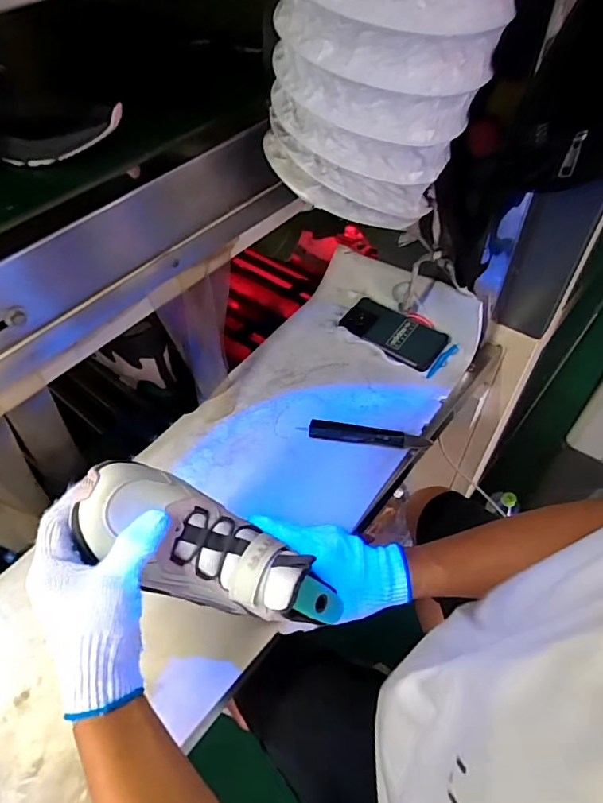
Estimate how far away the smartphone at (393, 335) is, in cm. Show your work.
Edges: (348, 310), (438, 356)
Physical span across the view: about 16.4 cm
Apparent span = sqrt((438 - 348)^2 + (356 - 310)^2) = 101 px
Focal length: about 480 px
Depth = focal length * physical span / apparent span = 480 * 16.4 / 101 = 77.9 cm
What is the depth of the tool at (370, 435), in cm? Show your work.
Edges: (308, 428), (431, 445)
Physical span across the view: about 17.3 cm
Apparent span = sqrt((431 - 308)^2 + (445 - 428)^2) = 124 px
Depth = focal length * physical span / apparent span = 480 * 17.3 / 124 = 67.0 cm
